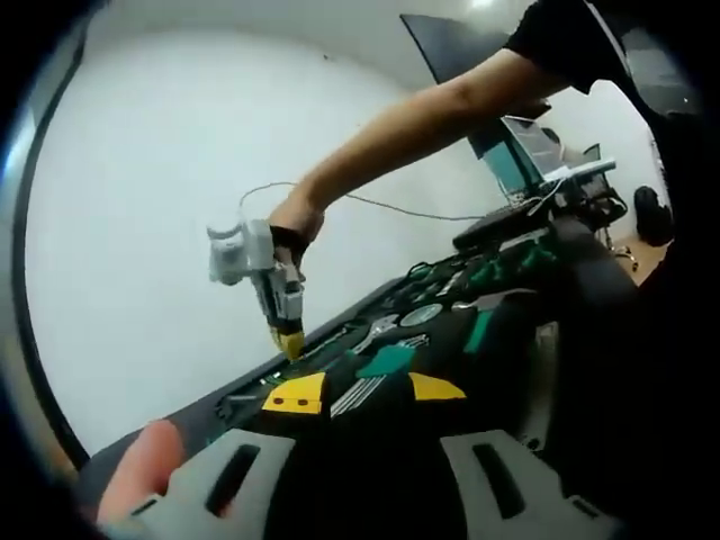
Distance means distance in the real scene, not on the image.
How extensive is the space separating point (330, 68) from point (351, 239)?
1.241 meters

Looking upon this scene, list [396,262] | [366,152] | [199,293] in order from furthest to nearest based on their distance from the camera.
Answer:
[396,262] → [199,293] → [366,152]

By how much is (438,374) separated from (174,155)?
31.25 inches

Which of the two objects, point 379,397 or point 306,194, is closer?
point 379,397

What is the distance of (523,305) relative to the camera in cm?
16.8

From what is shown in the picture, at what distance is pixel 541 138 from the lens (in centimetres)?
59.2

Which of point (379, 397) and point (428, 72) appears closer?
point (379, 397)

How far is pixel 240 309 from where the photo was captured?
527mm

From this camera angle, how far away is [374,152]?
0.263 m

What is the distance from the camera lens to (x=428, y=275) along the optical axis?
0.518 metres

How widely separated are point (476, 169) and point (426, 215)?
4.422 ft

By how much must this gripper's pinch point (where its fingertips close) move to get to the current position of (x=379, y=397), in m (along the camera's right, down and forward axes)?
(0.013, 0.038, 0.023)

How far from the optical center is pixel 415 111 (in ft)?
0.766

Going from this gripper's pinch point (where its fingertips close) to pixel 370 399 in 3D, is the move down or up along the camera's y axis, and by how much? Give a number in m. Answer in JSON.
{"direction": "down", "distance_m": 0.040}

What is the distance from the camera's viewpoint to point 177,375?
0.371m

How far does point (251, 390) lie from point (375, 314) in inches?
9.12

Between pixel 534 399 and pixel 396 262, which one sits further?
pixel 396 262

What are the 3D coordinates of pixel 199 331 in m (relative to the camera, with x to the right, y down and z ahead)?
(-0.382, 0.143, 0.443)

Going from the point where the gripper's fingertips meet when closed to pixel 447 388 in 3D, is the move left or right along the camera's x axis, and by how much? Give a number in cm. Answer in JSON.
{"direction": "right", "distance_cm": 3.7}

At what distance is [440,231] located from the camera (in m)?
1.307

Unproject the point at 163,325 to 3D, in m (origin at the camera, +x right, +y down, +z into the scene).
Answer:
(-0.452, 0.126, 0.384)

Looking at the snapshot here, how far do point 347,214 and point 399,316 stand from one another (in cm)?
62.5

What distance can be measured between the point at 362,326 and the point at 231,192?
1.767ft

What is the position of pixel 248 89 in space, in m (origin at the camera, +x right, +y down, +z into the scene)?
(-0.489, -0.752, 0.697)

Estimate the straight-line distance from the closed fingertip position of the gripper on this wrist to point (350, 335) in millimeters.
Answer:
219

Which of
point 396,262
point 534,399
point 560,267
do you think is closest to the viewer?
point 534,399

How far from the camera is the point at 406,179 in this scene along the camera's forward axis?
1207 mm
